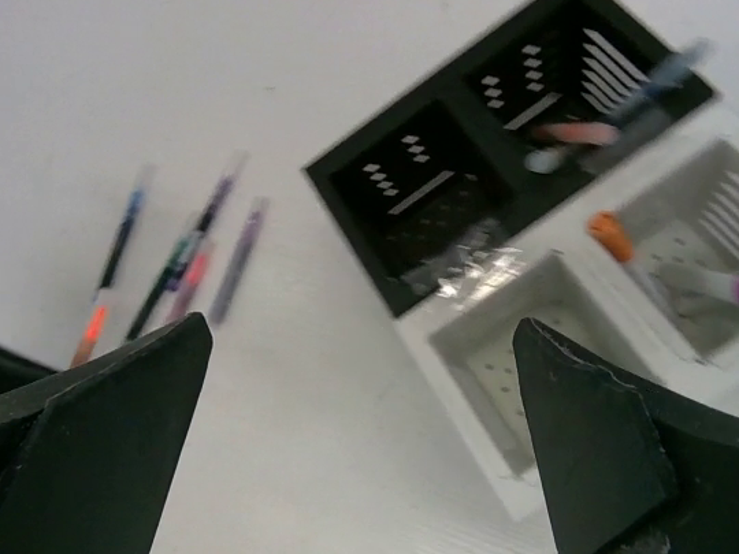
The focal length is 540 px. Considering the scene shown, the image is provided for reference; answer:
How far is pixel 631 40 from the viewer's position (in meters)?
0.26

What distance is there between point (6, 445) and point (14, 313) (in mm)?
563

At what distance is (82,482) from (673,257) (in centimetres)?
34.1

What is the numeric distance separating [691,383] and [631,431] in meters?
0.16

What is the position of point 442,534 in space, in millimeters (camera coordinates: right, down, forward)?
(49, 172, 358)

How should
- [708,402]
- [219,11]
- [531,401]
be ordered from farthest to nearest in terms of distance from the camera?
[219,11]
[708,402]
[531,401]

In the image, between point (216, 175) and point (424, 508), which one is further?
point (216, 175)

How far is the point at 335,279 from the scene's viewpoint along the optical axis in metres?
0.43

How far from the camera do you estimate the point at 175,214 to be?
19.80 inches

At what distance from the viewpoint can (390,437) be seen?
0.39m

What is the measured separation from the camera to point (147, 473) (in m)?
0.12

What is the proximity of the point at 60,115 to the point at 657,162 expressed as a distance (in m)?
0.61

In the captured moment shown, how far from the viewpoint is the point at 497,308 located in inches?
11.17

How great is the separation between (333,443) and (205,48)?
1.347 feet

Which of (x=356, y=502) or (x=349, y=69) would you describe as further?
(x=349, y=69)

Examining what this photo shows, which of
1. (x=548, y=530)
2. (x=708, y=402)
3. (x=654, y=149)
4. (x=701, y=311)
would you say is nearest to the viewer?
(x=708, y=402)

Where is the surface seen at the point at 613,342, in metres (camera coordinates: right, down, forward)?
(0.120, 0.032, 0.260)

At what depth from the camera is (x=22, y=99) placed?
626mm

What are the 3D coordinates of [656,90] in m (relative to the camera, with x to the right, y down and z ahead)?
(0.139, -0.090, 0.252)

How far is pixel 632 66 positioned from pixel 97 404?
290 millimetres

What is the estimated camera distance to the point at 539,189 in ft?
0.85

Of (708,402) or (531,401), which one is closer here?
(531,401)

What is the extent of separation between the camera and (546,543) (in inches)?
13.21
